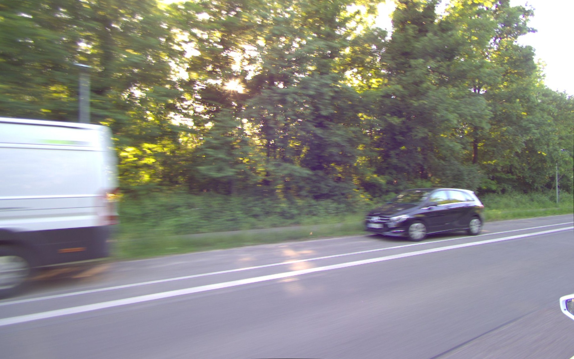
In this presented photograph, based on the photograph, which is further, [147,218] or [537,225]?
[537,225]

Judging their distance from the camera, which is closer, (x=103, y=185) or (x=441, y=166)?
(x=103, y=185)

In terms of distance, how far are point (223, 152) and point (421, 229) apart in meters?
8.56

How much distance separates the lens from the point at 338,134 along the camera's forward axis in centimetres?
1430

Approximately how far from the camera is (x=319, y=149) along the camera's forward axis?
51.7ft

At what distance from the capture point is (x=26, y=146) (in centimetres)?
428

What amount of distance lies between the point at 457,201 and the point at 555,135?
34035mm

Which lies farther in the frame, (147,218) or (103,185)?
(147,218)

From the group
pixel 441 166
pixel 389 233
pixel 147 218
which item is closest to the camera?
pixel 389 233

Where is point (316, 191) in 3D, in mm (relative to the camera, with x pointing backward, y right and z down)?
(-15516, 1416, 465)

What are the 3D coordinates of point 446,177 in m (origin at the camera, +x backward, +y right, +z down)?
(-21.14, 11.27, -0.27)

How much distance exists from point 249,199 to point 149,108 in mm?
5357

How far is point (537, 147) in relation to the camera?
28.3 metres

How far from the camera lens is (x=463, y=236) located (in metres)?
9.07

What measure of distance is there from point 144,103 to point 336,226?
977 centimetres

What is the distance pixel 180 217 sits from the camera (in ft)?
34.6

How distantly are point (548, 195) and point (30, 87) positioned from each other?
4151 cm

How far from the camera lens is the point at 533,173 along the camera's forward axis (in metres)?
28.7

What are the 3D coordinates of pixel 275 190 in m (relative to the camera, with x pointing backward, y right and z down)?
(-14.28, -0.67, 0.39)

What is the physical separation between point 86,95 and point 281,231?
25.8 feet

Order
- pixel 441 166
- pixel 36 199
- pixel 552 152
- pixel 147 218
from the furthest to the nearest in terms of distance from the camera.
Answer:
pixel 552 152, pixel 441 166, pixel 147 218, pixel 36 199

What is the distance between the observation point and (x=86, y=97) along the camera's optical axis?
32.4 ft

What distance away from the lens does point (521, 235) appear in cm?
928
